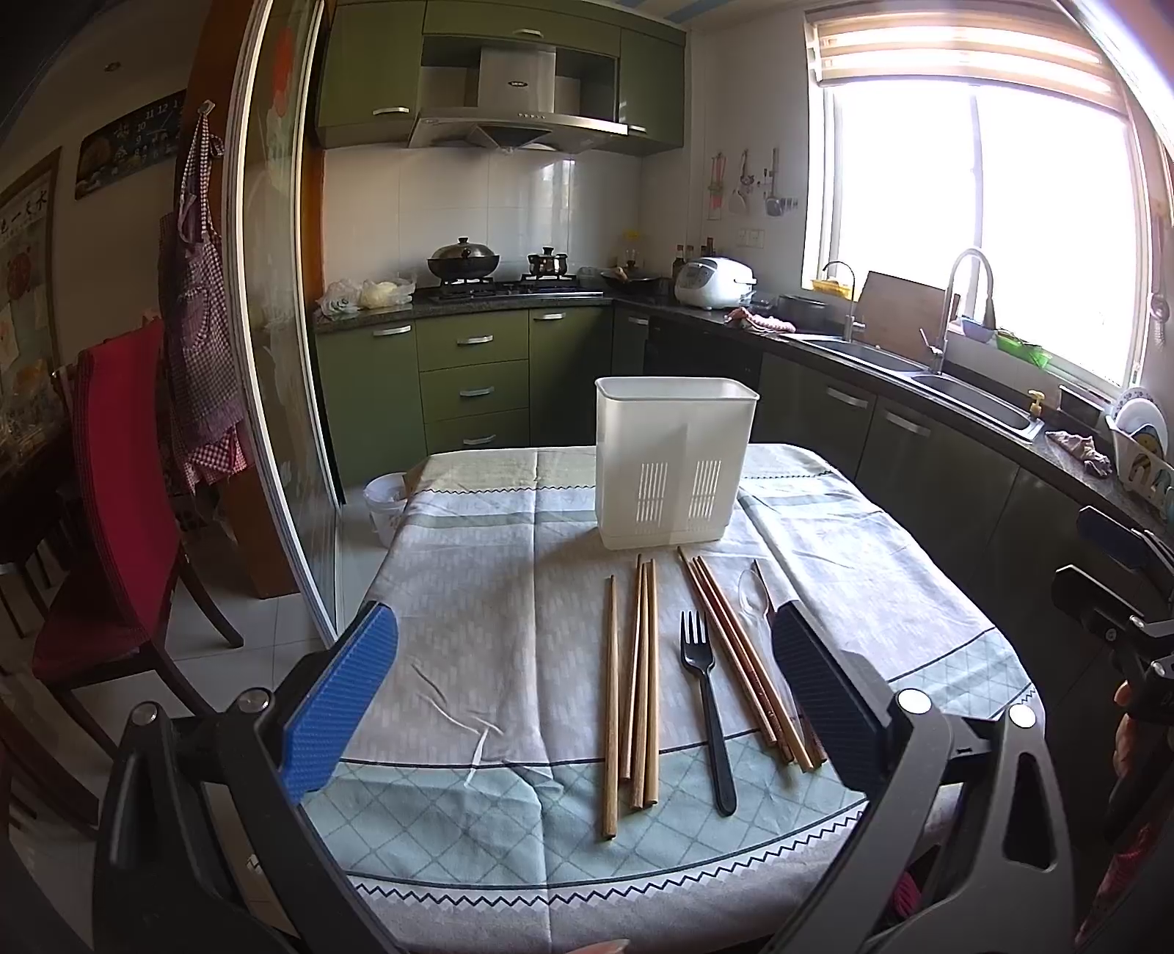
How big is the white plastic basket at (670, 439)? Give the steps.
Actual span ~ 16.3 cm
Edges: (675, 543), (676, 377)
Span in the image = sqrt((676 - 675)**2 + (543 - 377)**2) = 166 px
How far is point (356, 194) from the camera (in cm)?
161.2
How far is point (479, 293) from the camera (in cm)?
179.0
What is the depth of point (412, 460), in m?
1.827
